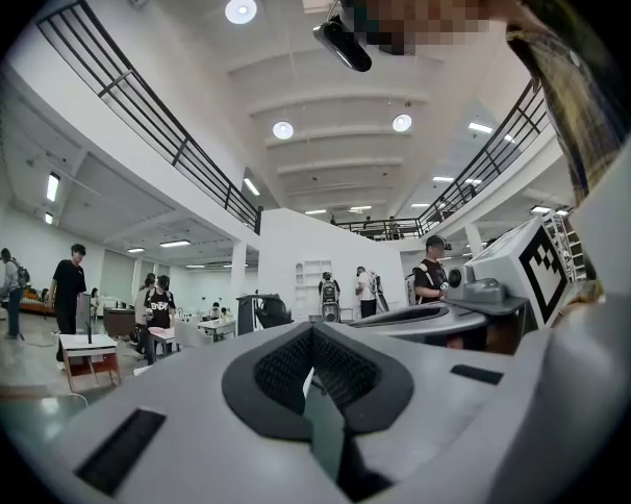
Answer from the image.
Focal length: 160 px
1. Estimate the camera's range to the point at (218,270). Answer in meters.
The point at (218,270) is at a depth of 6.255m.
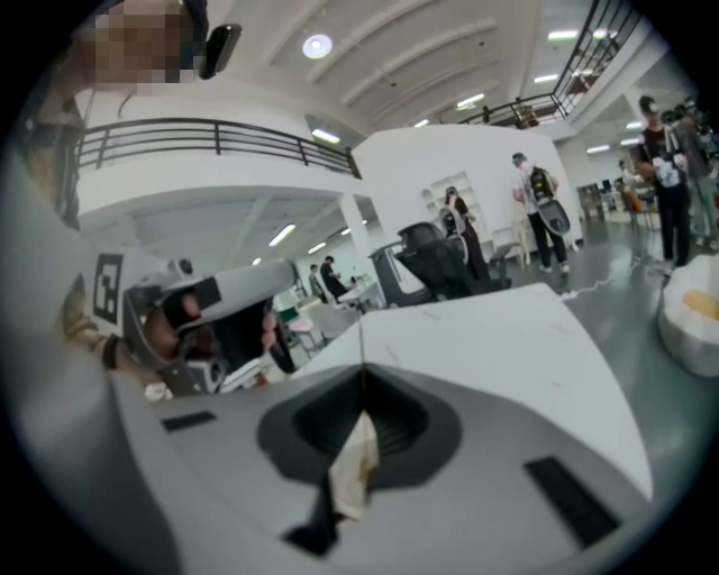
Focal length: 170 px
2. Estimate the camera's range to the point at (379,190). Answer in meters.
The point at (379,190) is at a depth of 3.428m.
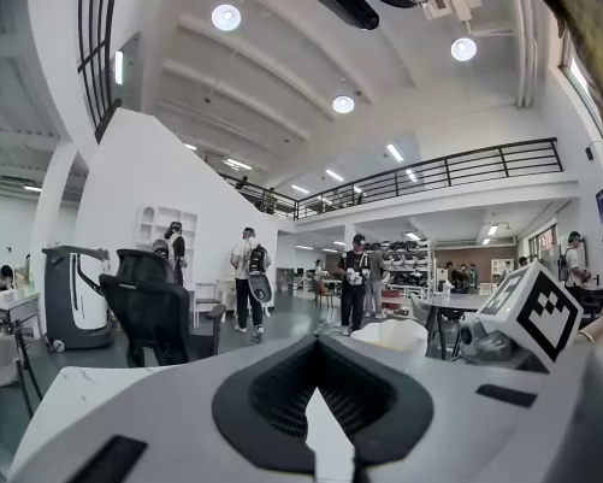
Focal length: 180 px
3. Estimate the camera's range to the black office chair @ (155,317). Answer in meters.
The black office chair @ (155,317) is at a depth of 0.696m.
